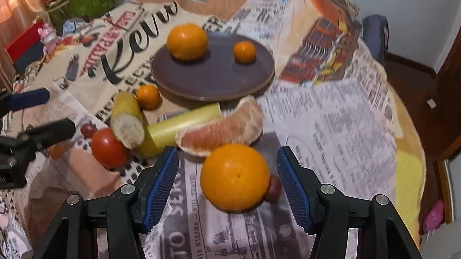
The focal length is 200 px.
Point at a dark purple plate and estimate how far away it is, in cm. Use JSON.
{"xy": [215, 77], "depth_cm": 29.6}
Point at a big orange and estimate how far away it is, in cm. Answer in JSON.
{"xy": [234, 175], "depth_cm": 15.6}
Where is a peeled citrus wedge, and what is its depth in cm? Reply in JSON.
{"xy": [241, 128], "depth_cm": 21.1}
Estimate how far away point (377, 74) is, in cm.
29.6
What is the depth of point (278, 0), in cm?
45.7
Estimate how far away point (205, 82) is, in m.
0.289
